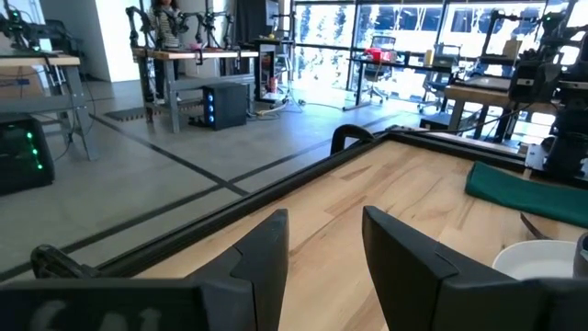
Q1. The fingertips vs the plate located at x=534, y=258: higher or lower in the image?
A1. higher

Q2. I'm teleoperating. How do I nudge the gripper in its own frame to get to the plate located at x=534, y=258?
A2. 10.8 inches to the right, 6.6 inches down and 7.9 inches forward

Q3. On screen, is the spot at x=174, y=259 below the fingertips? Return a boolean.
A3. true

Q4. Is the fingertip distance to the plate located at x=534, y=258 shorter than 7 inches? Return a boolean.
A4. false

